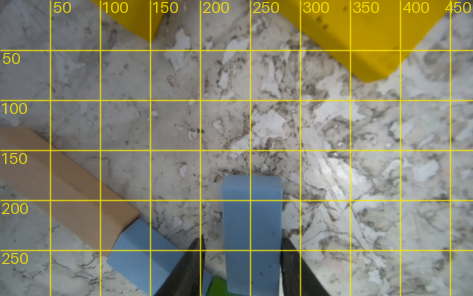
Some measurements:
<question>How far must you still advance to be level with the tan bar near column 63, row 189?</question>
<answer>1.5 centimetres.</answer>
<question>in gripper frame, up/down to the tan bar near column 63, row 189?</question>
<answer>Up by 2.5 centimetres.</answer>
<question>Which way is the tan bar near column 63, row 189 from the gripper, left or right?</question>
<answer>Left.</answer>
